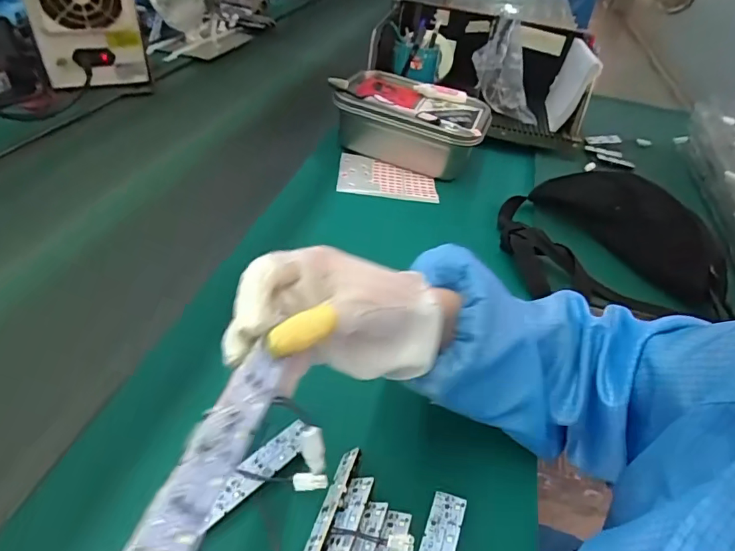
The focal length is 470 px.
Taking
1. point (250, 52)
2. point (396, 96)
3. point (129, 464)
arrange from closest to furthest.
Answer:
point (129, 464), point (396, 96), point (250, 52)

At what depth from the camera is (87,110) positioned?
79.1cm

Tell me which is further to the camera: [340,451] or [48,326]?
[48,326]

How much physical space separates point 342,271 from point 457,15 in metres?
0.89

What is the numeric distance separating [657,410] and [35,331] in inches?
21.75

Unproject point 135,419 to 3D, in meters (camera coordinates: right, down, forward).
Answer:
(-0.224, 0.139, 0.470)

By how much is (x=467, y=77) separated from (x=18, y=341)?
3.040ft

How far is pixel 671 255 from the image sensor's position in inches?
22.16

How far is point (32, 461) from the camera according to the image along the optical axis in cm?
46.5

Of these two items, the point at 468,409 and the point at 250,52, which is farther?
the point at 250,52

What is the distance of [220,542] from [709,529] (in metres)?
0.29

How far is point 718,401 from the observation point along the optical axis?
275 mm

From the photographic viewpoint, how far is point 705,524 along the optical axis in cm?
19.0

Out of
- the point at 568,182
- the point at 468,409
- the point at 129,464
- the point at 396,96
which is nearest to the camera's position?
the point at 468,409

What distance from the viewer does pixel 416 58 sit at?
837mm

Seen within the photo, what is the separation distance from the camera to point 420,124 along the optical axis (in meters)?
0.69

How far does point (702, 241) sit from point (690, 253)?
21 millimetres

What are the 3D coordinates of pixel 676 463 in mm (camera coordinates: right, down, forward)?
(203, 123, 300)

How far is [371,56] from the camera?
37.00 inches

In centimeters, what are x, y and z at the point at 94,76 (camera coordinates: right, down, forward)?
(-46.8, -34.3, 82.0)

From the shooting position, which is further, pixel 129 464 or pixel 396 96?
pixel 396 96

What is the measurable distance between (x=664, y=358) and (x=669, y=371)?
0.47 inches

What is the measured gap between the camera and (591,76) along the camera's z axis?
2.666 feet
